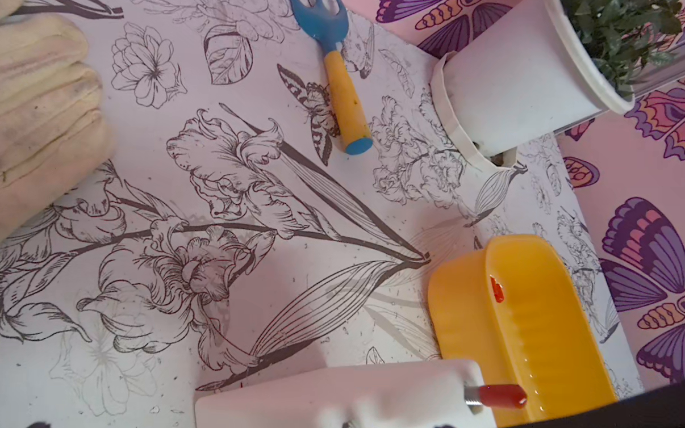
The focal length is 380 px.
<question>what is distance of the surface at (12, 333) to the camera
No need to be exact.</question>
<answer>15 cm.</answer>
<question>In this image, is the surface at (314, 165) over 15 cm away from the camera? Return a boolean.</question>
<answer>True</answer>
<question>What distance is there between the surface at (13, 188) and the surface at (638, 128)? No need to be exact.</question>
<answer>92 cm.</answer>
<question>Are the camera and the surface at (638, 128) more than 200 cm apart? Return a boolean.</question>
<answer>False</answer>
